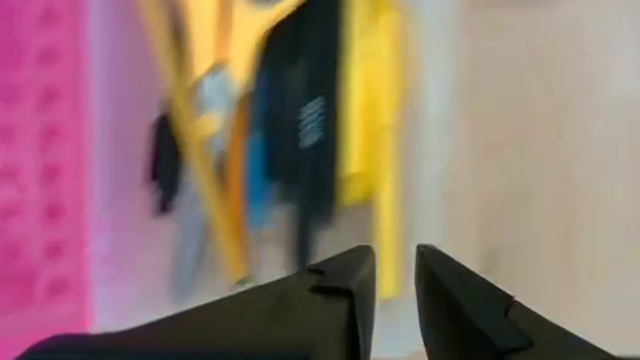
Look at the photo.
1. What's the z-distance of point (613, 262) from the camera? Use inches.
Looks like 7.6 in.
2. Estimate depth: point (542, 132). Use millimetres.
It's 195 mm away.
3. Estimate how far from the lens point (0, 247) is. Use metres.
Close to 0.188 m.
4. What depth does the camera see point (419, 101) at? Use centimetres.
I'd say 19.4 cm.
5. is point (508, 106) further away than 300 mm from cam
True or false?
false
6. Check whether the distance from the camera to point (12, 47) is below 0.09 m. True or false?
false
